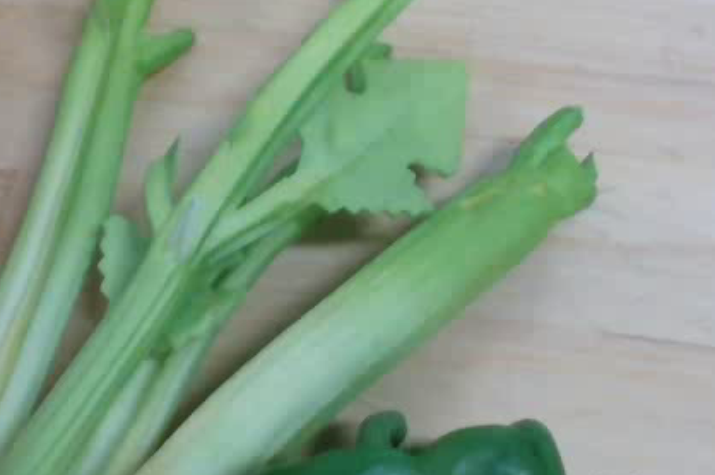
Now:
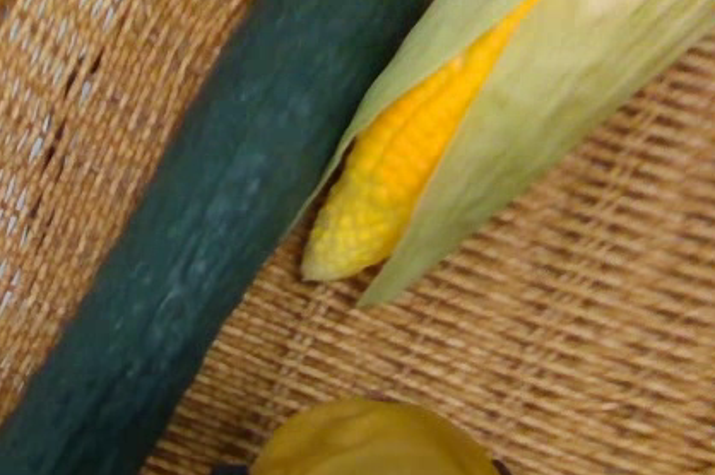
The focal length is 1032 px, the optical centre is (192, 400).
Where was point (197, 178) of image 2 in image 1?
out of view
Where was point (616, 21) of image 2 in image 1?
out of view
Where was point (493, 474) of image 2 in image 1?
out of view
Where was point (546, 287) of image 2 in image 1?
out of view
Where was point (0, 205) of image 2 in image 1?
out of view
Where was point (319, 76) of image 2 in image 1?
out of view
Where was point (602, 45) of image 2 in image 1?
out of view
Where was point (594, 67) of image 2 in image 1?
out of view
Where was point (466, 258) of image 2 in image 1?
out of view
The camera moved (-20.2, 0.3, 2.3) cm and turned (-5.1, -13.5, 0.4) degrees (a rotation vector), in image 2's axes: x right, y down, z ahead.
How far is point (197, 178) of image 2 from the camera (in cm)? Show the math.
In image 1: out of view, so can't triangulate
Estimated depth ~ 24.9 cm
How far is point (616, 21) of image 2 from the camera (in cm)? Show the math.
In image 1: out of view, so can't triangulate
Estimated depth ~ 21.6 cm
